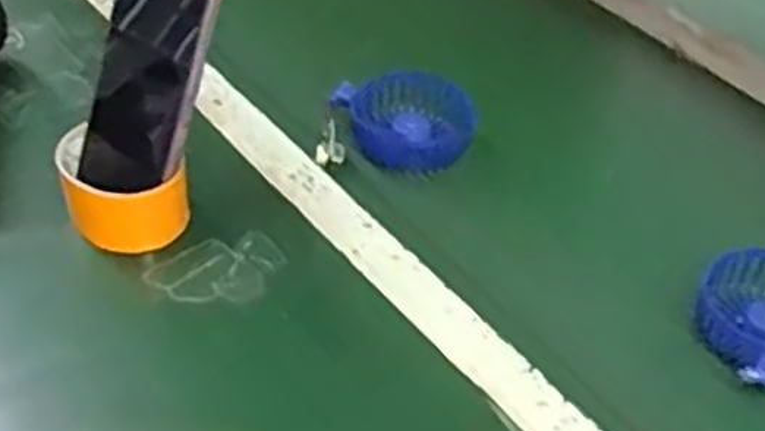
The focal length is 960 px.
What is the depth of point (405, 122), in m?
0.682
